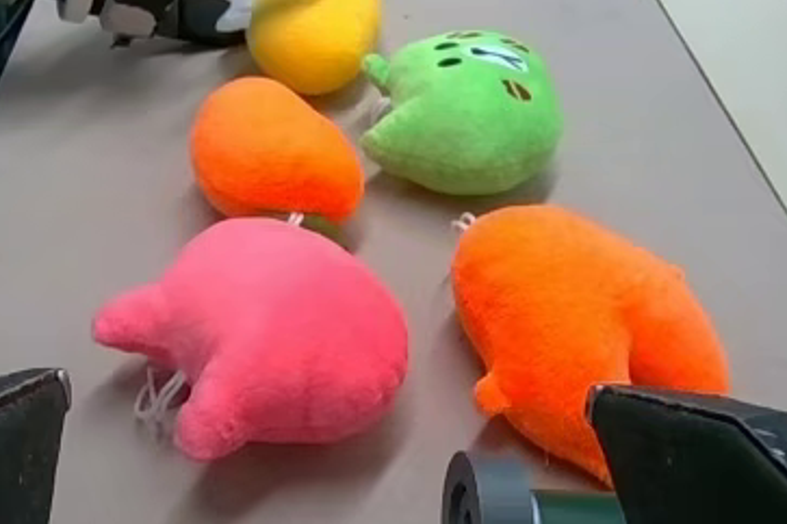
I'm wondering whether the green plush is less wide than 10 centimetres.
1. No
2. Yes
2.
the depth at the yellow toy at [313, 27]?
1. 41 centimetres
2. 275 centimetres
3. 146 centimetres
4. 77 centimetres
1.
